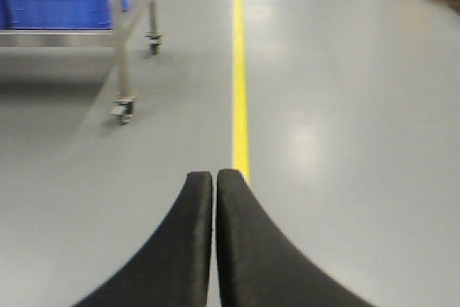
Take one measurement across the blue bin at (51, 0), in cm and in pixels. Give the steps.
Real size ≈ 41.3 cm
Endpoints: (6, 0), (108, 0)
Apparent size = 108 - 6 = 102 px
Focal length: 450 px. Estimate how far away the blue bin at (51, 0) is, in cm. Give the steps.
Distance = focal length × real size / apparent size = 450 × 41.3 / 102 = 182.2 cm
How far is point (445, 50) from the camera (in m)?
2.50
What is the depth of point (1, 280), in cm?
120.4
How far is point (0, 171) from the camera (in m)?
1.63
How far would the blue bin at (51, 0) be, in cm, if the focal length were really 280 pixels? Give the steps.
Distance = focal length × real size / apparent size = 280 × 41.3 / 102 = 113.4 cm
